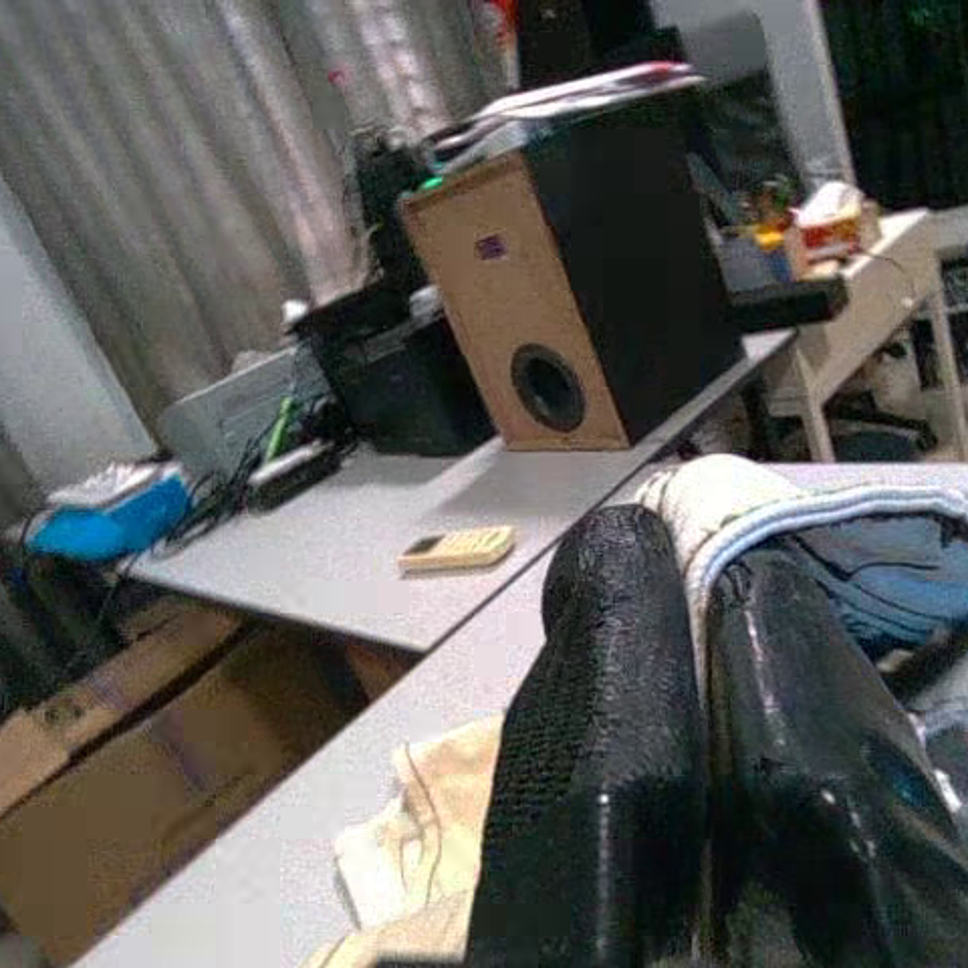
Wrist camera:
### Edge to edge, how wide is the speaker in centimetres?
around 30.7 centimetres

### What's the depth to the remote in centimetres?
around 78.3 centimetres

